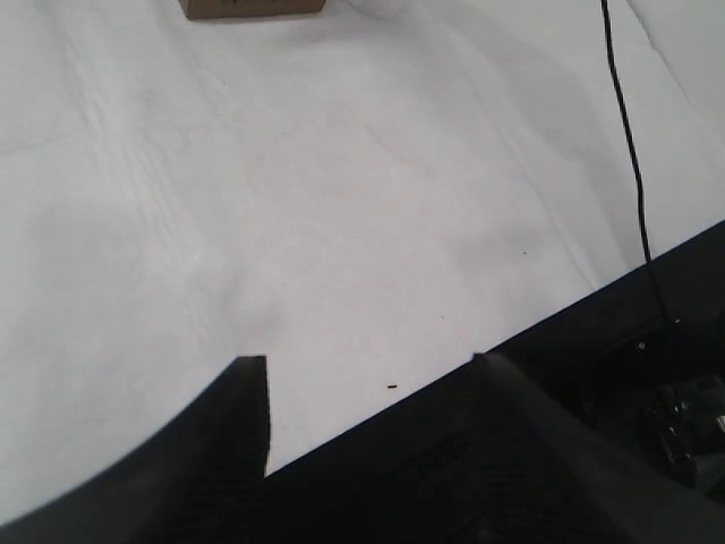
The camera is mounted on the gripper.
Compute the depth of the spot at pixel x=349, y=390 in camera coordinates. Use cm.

~46.0cm

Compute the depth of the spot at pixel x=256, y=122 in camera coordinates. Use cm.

~52.5cm

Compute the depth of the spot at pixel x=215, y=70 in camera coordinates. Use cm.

~52.9cm

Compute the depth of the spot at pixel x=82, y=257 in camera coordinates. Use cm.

~41.9cm

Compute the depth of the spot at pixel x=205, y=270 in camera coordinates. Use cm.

~45.2cm

